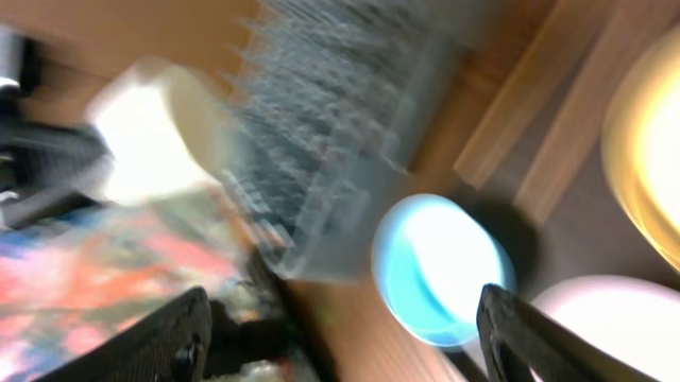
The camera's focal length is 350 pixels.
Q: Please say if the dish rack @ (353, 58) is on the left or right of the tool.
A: Right
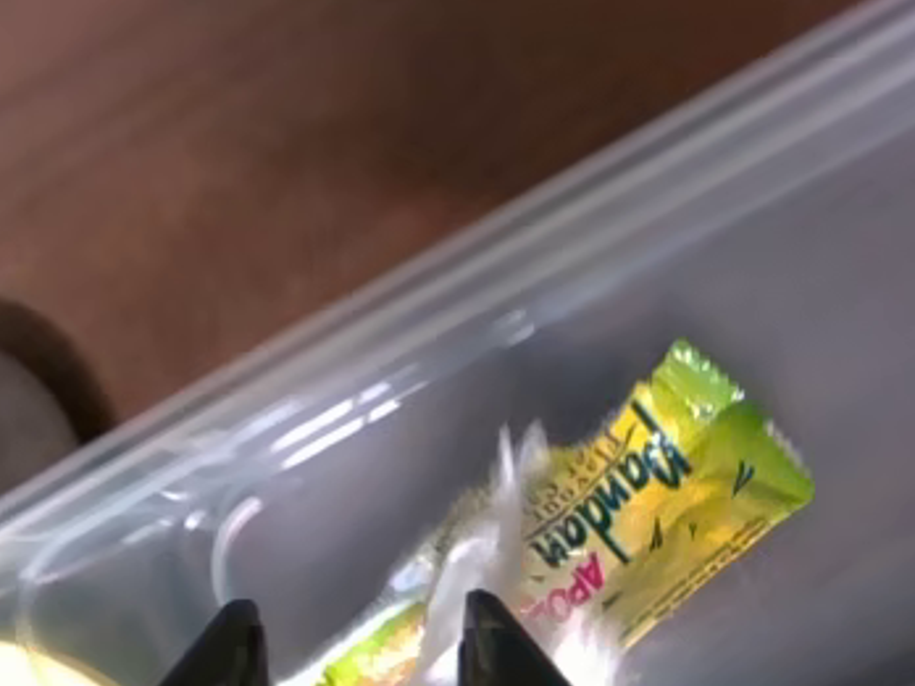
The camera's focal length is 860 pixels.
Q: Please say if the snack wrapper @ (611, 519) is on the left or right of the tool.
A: Right
